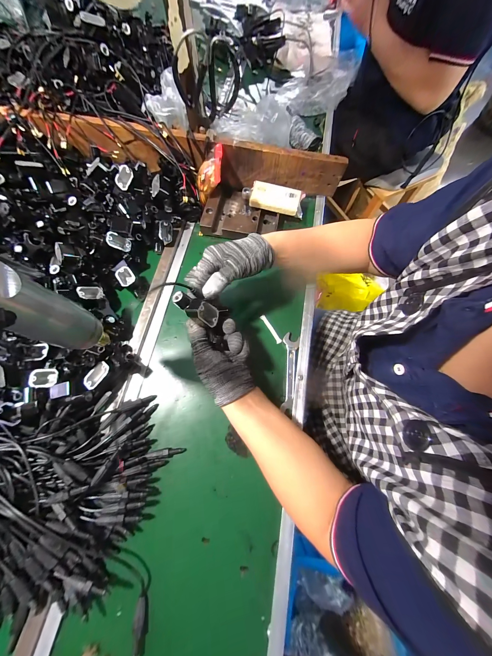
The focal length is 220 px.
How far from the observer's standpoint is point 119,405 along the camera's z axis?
1.099 feet

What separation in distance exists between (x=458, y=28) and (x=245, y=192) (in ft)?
1.882

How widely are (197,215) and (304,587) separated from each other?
1.001 meters

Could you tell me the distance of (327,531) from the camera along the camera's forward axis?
0.239 m

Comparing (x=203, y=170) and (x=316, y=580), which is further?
(x=316, y=580)

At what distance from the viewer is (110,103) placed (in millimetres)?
424

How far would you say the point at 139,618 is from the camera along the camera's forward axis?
26.4 centimetres

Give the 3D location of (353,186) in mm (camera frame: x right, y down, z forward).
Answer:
(557, -734, 1145)

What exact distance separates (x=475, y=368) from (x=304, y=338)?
0.217 m

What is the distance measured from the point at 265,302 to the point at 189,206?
0.807 feet

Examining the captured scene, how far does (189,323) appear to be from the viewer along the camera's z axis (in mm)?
296

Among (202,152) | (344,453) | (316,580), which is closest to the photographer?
(344,453)

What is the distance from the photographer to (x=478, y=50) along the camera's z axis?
0.462m

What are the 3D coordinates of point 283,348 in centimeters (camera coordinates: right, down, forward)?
(6.4, 3.6, 37.9)

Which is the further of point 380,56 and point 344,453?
point 380,56

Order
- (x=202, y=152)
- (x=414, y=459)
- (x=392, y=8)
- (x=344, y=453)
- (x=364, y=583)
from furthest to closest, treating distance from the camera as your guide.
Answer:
(x=392, y=8) → (x=202, y=152) → (x=344, y=453) → (x=364, y=583) → (x=414, y=459)

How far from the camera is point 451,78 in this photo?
18.36 inches

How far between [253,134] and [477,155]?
6.713ft

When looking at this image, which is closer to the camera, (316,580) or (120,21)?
(120,21)

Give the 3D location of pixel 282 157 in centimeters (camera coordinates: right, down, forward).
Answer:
(6.8, -31.6, 40.9)

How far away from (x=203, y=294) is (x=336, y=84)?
0.657 meters

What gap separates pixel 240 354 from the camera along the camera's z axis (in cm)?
29.8

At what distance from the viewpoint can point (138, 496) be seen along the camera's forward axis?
291mm
